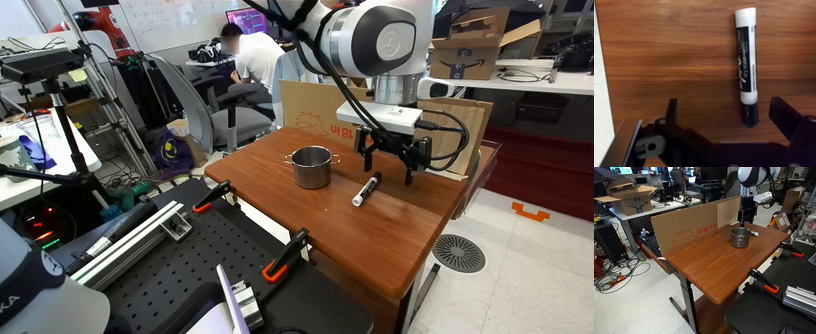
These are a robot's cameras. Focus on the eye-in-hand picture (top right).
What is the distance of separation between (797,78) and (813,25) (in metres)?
0.053

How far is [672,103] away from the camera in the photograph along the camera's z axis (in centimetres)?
14.5

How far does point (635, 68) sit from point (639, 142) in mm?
98

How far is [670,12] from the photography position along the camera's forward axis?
0.163 metres

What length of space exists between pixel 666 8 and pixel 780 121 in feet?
0.477

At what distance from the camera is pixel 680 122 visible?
0.193 meters

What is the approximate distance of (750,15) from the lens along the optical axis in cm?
15.1

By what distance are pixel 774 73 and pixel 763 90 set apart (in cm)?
2.1

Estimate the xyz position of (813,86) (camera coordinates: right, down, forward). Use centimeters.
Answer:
(11.5, 0.4, 18.8)

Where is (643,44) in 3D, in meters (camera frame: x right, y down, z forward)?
(-0.063, -0.039, 0.170)

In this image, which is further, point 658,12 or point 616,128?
point 616,128

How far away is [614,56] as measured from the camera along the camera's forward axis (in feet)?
0.563

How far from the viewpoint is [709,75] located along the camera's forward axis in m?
0.180

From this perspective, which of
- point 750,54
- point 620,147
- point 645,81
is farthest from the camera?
point 645,81

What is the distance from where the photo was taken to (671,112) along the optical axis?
5.08 inches

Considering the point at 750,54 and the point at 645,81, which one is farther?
the point at 645,81

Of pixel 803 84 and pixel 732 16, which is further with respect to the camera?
pixel 803 84

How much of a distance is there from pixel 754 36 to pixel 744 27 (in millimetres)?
12

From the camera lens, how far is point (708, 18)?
16.6 cm

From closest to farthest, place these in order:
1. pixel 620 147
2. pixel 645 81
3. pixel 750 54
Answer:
pixel 620 147
pixel 750 54
pixel 645 81

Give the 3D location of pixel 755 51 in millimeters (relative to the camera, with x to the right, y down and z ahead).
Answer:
(46, -29, 160)

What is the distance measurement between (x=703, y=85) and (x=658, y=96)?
0.050m

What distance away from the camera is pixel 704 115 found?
0.630ft
